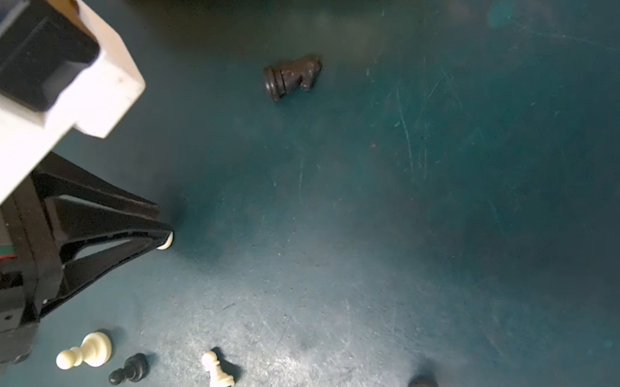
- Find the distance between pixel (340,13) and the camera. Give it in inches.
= 9.4
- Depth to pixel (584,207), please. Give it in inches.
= 7.8
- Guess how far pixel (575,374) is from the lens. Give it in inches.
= 7.5
